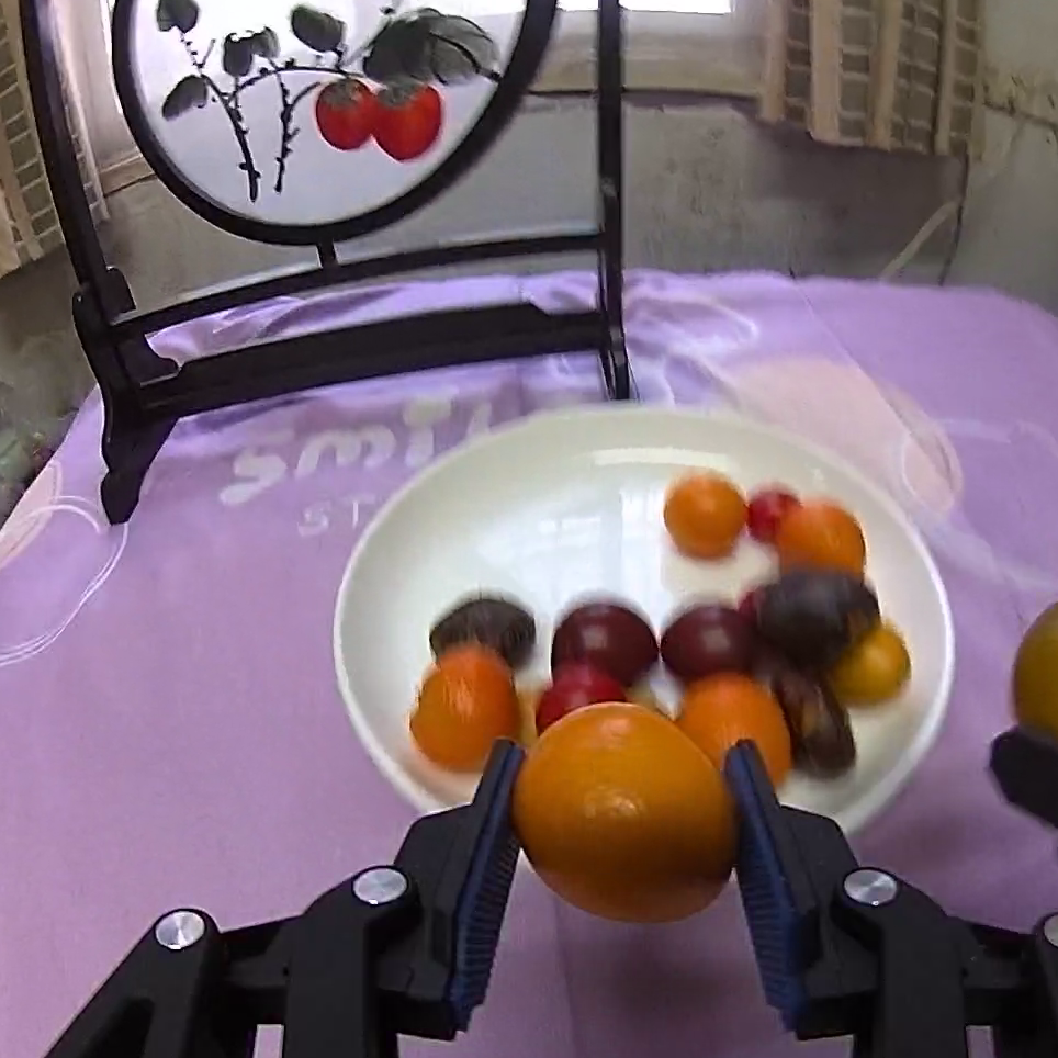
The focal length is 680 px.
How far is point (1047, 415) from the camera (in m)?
0.400
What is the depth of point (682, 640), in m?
0.244
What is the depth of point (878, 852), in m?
0.225
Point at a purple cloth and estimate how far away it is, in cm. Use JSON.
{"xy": [128, 741], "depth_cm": 24.4}
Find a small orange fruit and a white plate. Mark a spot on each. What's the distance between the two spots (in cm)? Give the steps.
Small orange fruit: at (701, 508), depth ~ 29.9 cm
White plate: at (543, 513), depth ~ 33.4 cm
Gap in the image plane ~ 7.5 cm
Depth gap = 33.4 - 29.9 = 3.5 cm
Distance = sqrt(gap in the image plane**2 + depth gap**2) = sqrt(7.5**2 + 3.5**2) = 8.3 cm
